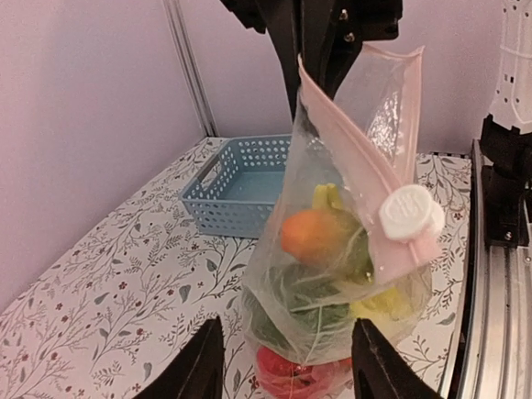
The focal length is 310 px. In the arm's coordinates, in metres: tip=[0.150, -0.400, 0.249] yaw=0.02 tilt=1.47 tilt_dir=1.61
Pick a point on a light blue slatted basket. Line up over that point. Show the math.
Light blue slatted basket: pixel (244, 204)
Going straight down, the gripper lands: below the picture
Offset right in the picture ≈ -0.090 m
Offset up in the picture ≈ 0.301 m
Picture right, in the arm's axes = (cos(yaw), sin(yaw)) = (cos(0.02), sin(0.02)) = (1.000, 0.020)
Picture up, in the arm's axes = (-sin(yaw), cos(yaw)) = (-0.020, 1.000)
Move = offset right × picture right + offset up × picture up = -0.090 × (1.000, 0.020) + 0.301 × (-0.020, 1.000) = (-0.096, 0.299) m
Goal = tip + move = (0.150, -0.400) + (-0.096, 0.299) = (0.054, -0.101) m
Length of the move = √((-0.096)² + 0.299²) = 0.314 m
Lined up before moving (within 0.02 m)? 0.314 ≥ 0.02, so no
